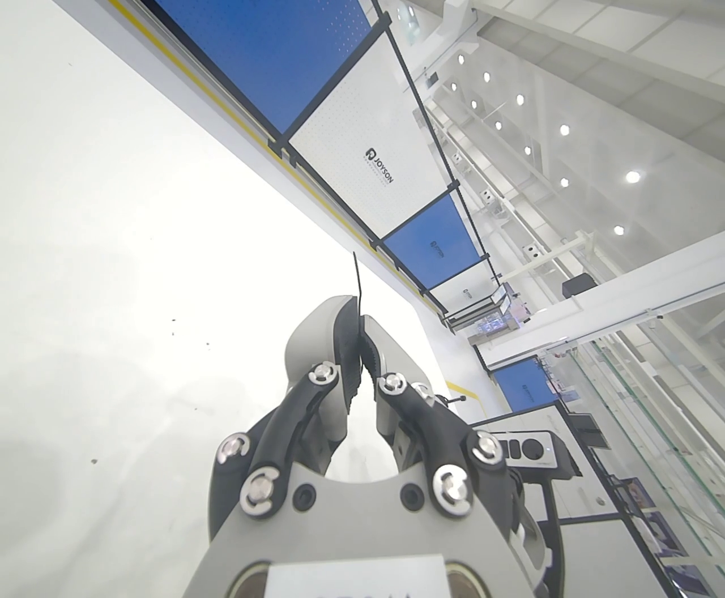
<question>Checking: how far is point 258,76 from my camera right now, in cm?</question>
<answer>Roughly 166 cm.</answer>
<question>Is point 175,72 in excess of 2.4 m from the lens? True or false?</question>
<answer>False.</answer>
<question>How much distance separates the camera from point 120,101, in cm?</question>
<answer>Roughly 24 cm.</answer>
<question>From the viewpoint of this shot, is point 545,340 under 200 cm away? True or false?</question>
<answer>False.</answer>
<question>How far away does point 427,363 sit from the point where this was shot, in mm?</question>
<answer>Roughly 635 mm.</answer>
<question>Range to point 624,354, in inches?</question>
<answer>Roughly 171 in.</answer>
